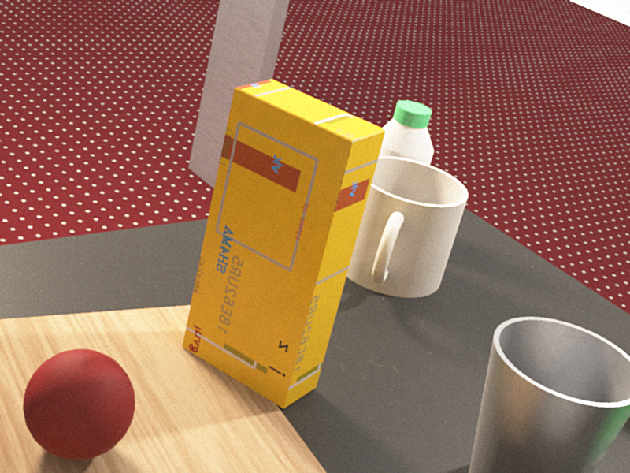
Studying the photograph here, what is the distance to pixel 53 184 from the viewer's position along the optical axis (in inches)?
92.44

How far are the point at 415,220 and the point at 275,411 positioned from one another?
0.213 metres

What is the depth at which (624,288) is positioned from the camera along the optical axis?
2537mm

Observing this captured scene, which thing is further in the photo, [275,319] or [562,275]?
[562,275]

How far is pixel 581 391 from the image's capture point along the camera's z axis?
0.642 metres

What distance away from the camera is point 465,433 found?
0.684 metres

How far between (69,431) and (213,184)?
1.982m

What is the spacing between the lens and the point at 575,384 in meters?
0.644

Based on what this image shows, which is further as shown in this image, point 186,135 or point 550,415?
point 186,135

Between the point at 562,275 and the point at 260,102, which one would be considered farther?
the point at 562,275

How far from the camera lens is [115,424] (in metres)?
0.555

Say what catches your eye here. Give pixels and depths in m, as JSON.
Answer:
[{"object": "ball", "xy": [79, 404], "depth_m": 0.544}, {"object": "mug", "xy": [406, 229], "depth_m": 0.805}]

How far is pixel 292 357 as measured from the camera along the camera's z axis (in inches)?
25.44

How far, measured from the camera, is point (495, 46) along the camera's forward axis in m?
4.411

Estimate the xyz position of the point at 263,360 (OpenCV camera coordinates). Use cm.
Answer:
(-3.2, 7.7, 66.0)

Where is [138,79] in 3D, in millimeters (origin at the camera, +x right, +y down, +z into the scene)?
(-511, -454, 3075)

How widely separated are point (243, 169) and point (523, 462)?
0.760ft

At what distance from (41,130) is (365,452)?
2107mm
